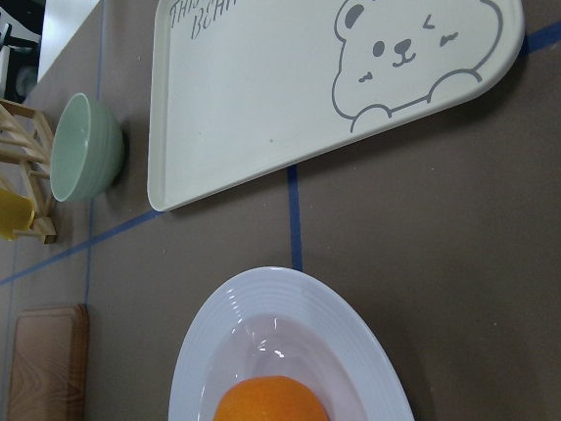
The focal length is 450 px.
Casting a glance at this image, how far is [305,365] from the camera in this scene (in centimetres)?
28.4

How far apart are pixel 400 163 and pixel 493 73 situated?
0.069 metres

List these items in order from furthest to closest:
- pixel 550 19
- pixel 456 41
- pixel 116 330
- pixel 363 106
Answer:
pixel 116 330 → pixel 363 106 → pixel 456 41 → pixel 550 19

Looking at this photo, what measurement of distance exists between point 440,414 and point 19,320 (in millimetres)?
757

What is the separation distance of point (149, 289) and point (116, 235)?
116mm

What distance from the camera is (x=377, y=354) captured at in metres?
0.217

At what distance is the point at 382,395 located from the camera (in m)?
0.213

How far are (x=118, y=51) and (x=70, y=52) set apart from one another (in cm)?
24.2

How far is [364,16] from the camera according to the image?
30.4cm

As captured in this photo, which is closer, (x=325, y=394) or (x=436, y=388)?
(x=436, y=388)

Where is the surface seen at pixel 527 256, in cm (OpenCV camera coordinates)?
(11.6, 2.1, 20.8)

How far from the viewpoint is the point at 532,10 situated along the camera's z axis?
0.223 meters

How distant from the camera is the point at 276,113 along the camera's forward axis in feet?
1.172

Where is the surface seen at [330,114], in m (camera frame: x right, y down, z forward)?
(0.035, -0.067, 0.313)

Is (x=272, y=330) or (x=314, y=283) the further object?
(x=272, y=330)

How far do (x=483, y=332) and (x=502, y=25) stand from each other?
0.157m

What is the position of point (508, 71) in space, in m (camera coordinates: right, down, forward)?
(0.117, -0.071, 0.227)

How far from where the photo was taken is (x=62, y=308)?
2.053ft

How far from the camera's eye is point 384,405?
21.1 cm

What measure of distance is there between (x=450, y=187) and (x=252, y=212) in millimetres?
170

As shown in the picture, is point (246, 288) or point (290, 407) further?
point (246, 288)

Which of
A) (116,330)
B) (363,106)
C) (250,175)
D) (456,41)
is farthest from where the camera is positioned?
(116,330)

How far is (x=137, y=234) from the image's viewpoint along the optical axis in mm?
517
